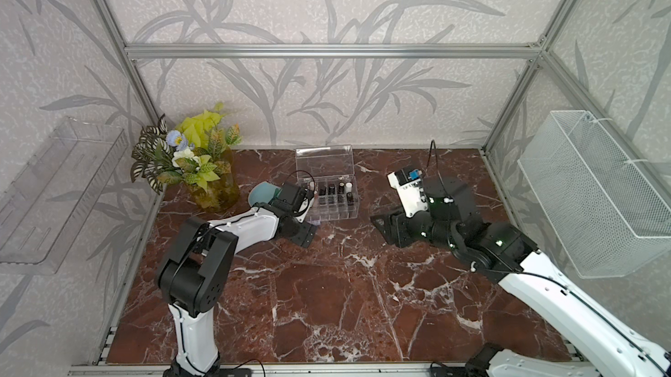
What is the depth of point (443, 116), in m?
1.18
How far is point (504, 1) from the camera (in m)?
0.88
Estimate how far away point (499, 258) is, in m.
0.47
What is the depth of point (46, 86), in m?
0.71
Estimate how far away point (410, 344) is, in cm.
81.2
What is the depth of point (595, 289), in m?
0.81
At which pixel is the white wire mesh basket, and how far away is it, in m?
(610, 223), 0.622 m
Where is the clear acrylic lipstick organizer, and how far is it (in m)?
(333, 165), 1.183 m
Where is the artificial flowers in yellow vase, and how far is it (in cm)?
(195, 153), 89.8 cm
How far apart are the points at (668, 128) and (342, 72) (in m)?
0.76
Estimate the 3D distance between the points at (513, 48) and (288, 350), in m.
1.02
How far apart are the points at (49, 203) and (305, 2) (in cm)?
77.1
